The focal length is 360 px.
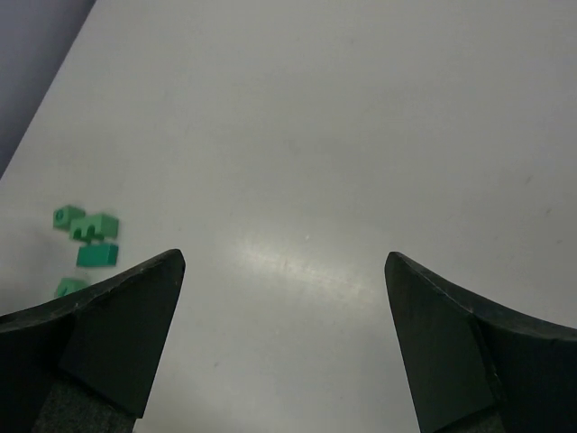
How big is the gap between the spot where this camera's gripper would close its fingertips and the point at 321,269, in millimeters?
249

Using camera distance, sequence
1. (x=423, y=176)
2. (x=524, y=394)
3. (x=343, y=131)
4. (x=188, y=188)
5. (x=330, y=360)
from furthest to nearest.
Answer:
(x=188, y=188) > (x=343, y=131) > (x=423, y=176) > (x=330, y=360) > (x=524, y=394)

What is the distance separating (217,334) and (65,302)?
34.3cm

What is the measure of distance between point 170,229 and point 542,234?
0.428 metres

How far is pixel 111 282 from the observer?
10.5 cm

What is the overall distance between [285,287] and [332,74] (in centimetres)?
28.0

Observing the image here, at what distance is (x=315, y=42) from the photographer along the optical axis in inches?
19.28

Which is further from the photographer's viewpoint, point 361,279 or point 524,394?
point 361,279

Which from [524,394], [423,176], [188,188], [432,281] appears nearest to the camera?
[524,394]

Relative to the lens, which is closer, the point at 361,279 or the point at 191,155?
the point at 361,279

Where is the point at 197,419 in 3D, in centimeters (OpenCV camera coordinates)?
(-11.0, 22.8, 38.9)

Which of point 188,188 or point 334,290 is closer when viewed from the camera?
point 334,290

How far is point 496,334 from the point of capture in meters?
0.067

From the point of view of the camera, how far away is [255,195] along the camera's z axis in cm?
44.9

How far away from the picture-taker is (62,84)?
66.6 cm

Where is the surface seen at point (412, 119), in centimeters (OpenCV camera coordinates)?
(13.4, -10.9, 40.9)

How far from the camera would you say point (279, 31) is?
0.519 meters

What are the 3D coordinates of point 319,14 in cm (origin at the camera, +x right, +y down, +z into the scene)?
(3.3, -28.5, 50.3)

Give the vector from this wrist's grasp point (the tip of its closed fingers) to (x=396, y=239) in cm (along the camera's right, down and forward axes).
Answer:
(11.1, 0.8, 22.6)

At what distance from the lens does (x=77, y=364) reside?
79 mm

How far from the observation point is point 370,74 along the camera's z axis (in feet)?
1.462

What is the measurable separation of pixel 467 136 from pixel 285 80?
248mm

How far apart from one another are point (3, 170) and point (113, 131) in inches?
11.27

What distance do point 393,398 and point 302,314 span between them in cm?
12.0

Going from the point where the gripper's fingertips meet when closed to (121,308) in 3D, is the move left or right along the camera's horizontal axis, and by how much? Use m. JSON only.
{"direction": "left", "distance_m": 0.043}

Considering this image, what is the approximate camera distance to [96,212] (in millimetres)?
534

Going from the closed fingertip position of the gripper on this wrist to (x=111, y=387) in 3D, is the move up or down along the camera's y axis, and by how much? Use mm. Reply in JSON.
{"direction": "down", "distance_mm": 27}
